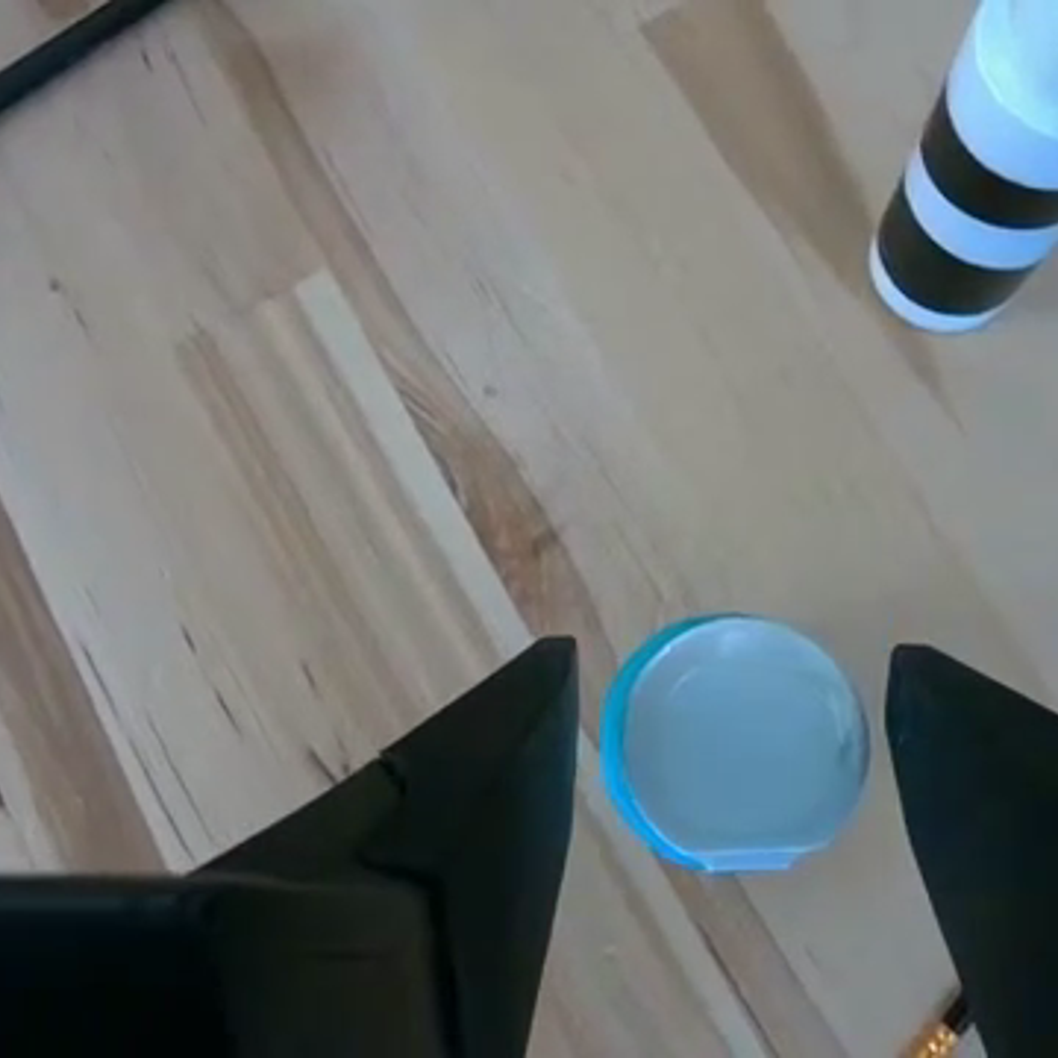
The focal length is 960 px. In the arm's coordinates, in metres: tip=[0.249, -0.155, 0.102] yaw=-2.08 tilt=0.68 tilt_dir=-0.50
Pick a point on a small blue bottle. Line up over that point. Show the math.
Small blue bottle: at (733, 739)
Spot straight below the gripper: (741, 703)
Gap right in the image ~ -0.002 m
Gap up in the image ~ -0.005 m
Image right, in the arm's axes = (cos(yaw), sin(yaw)) = (cos(-2.08), sin(-2.08)) = (-0.487, -0.873)
Image up, in the arm's axes = (-sin(yaw), cos(yaw)) = (0.873, -0.487)
Move = gap right * image right + gap up * image up = -0.002 * (-0.487, -0.873) + (-0.005) * (0.873, -0.487) = (-0.003, 0.004) m
Target = tip + move = (0.249, -0.155) + (-0.003, 0.004) = (0.246, -0.151) m
Length of the move = sqrt((-0.003)**2 + 0.004**2) = 0.005 m
Lined up before the move (within 0.02 m)? 0.005 < 0.02, so yes
